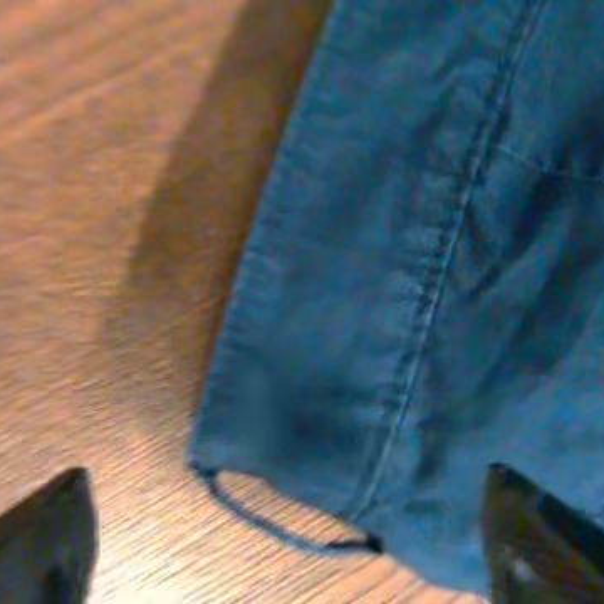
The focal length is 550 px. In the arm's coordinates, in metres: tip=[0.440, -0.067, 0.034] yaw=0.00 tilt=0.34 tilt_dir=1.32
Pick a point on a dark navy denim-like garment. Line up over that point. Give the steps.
Dark navy denim-like garment: at (531, 292)
Where the gripper would land: (273, 414)
Error right in the picture: about 0.068 m
Error up in the picture: about 0.030 m
Picture right, in the arm's axes = (cos(yaw), sin(yaw)) = (cos(0.00), sin(0.00)) = (1.000, 0.000)
Picture up, in the arm's axes = (-sin(yaw), cos(yaw)) = (0.000, 1.000)
Move = error right * picture right + error up * picture up = 0.068 * (1.000, 0.000) + 0.030 * (0.000, 1.000) = (0.068, 0.030) m
New position = tip + move = (0.440, -0.067) + (0.068, 0.030) = (0.508, -0.037) m
Length of the move = sqrt(0.068^2 + 0.030^2) = 0.074 m
Lined up before the move (within 0.02 m)? 0.074 >= 0.02, so no
